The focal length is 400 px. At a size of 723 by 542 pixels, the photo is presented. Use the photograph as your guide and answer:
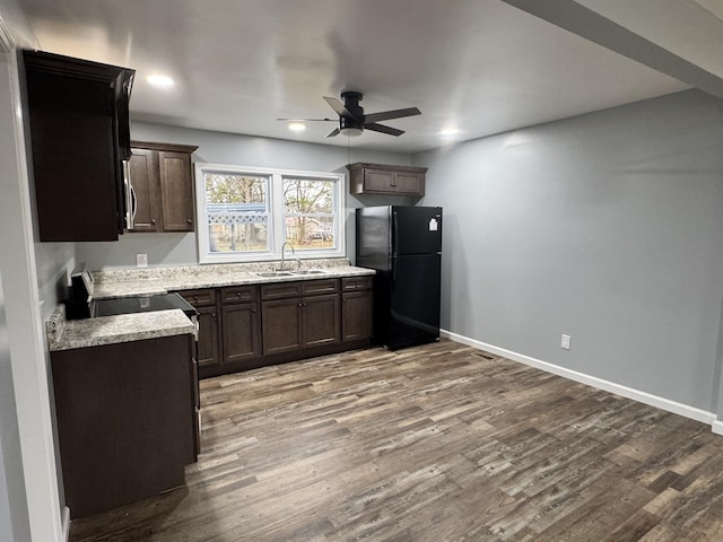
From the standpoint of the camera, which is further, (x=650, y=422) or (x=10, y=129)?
(x=650, y=422)

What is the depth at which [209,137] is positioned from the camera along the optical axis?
160 inches

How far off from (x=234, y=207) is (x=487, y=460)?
3.45 metres

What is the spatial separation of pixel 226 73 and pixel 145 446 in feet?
7.37

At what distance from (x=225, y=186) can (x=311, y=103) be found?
1620 millimetres

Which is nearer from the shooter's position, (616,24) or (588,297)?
(616,24)

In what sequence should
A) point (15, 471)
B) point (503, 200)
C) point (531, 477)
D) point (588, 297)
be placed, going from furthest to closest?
point (503, 200), point (588, 297), point (531, 477), point (15, 471)

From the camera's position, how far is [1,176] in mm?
1394

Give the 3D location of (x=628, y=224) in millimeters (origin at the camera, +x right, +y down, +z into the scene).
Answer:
(2181, -383, 3229)

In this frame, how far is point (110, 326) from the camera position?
207 cm

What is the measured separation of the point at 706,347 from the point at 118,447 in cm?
386

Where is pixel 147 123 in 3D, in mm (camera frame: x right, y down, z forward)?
(-2027, -1396, 3744)

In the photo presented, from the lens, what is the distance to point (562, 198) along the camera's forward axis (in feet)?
12.1

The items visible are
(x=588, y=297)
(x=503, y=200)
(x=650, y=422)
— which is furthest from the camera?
(x=503, y=200)

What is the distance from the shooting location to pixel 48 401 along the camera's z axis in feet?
5.32

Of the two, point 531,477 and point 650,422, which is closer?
point 531,477

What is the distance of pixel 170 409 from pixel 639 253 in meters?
3.54

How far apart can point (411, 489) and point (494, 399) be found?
1.38 meters

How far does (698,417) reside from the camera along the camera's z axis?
2924 millimetres

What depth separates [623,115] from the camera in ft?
10.5

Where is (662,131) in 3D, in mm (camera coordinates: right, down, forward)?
(2287, -1060, 3004)

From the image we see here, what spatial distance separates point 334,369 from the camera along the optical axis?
395cm

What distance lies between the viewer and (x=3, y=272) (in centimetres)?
139
